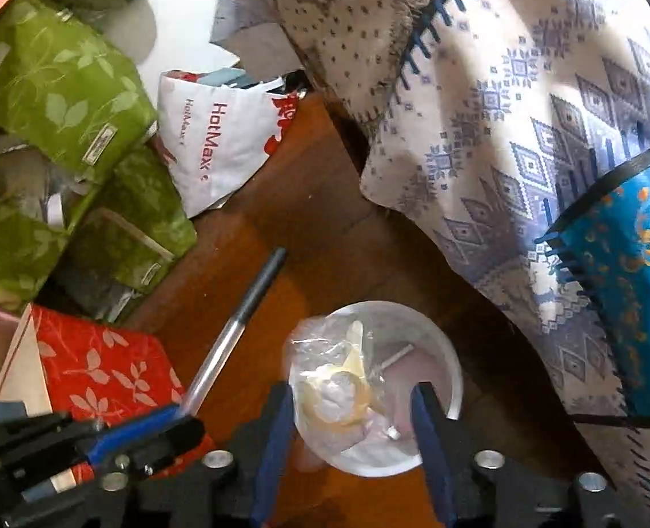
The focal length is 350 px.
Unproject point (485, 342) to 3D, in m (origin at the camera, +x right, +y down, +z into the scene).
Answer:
(0.237, 0.112, 0.474)

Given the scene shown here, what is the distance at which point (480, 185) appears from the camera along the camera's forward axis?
15.9 centimetres

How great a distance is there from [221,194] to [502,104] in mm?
676

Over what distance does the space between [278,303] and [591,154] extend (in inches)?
21.81

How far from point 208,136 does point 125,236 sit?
25.1cm

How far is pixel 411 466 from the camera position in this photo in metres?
0.289

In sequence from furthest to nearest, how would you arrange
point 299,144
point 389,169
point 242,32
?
point 299,144
point 242,32
point 389,169

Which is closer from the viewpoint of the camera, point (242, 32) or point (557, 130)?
point (557, 130)

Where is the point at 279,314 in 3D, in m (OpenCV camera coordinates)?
(-0.080, 0.087, 0.611)

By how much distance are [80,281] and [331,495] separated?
65.7cm

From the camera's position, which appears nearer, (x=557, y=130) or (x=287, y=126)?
(x=557, y=130)

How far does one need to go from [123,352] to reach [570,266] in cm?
64.6

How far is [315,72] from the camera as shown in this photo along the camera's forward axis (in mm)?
295

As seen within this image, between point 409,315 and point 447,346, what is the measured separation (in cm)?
5.0

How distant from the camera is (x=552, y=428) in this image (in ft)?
1.280

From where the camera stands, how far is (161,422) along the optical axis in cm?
14.3

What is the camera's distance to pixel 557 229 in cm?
14.3

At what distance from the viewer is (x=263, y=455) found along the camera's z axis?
7.7 centimetres

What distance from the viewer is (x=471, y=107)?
13.6 cm

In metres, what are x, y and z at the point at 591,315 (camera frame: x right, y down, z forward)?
(0.135, 0.022, 0.140)

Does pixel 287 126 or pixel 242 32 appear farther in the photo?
pixel 287 126

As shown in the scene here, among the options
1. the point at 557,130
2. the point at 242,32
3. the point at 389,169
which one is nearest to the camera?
the point at 557,130

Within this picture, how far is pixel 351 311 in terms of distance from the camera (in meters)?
0.368
